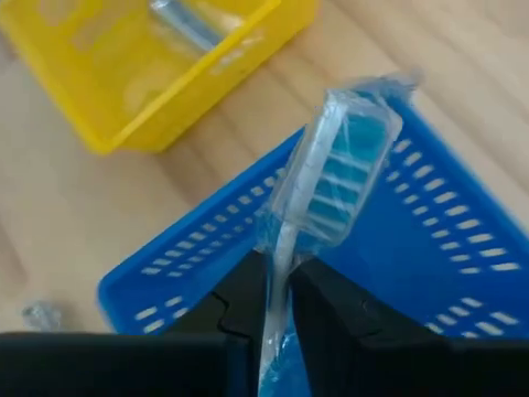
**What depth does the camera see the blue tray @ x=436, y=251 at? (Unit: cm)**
17.8 centimeters

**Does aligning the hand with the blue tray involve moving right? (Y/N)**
Y

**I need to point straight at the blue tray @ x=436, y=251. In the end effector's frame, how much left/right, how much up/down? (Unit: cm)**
8.3 centimeters to the right, 3.1 centimeters down

